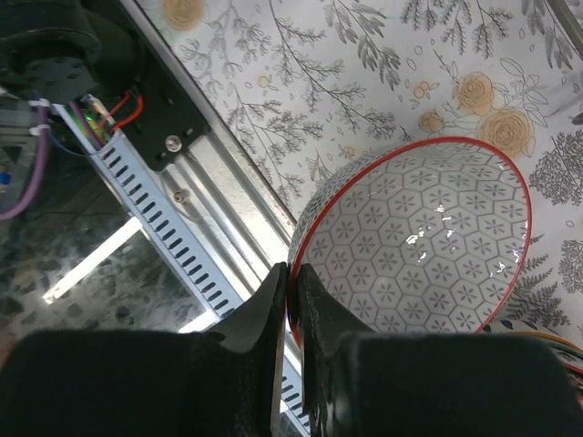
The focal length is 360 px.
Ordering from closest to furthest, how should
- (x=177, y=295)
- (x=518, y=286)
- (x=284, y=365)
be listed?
(x=284, y=365), (x=518, y=286), (x=177, y=295)

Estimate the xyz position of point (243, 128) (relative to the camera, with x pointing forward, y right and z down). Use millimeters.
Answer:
(320, -46, -85)

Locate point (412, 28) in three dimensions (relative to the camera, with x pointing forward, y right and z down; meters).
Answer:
(0.280, 0.093, -0.154)

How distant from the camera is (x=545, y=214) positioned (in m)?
0.29

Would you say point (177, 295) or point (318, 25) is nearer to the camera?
point (318, 25)

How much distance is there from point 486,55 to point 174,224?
1.013ft

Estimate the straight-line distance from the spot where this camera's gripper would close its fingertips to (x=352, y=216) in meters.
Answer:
0.04

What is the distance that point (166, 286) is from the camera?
36.7 cm

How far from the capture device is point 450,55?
0.28 m

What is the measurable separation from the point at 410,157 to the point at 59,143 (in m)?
0.36

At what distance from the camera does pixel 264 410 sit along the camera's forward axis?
0.06 meters

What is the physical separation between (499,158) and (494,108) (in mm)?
165

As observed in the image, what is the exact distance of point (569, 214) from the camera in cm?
28.6

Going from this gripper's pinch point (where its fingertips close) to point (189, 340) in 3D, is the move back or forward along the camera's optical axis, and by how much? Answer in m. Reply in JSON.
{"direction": "back", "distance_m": 0.115}

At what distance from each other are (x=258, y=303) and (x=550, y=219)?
11.55 inches

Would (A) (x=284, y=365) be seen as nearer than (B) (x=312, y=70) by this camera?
Yes

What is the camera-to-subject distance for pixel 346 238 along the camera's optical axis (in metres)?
0.17

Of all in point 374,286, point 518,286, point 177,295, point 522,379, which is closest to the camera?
point 522,379

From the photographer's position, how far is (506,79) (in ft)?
0.90

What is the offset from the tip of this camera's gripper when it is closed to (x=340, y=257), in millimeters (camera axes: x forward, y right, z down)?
(23, 23, -2)

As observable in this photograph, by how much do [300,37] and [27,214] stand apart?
33.7cm

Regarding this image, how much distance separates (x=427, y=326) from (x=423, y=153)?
8.9 centimetres

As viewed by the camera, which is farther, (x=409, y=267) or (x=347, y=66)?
(x=347, y=66)

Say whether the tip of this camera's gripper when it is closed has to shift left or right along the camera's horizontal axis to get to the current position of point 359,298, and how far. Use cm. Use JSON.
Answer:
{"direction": "right", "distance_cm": 3.3}

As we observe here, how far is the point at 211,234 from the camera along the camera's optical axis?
346 millimetres

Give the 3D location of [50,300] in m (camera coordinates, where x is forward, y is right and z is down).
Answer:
(0.398, -0.275, 0.088)

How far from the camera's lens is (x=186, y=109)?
1.044 ft
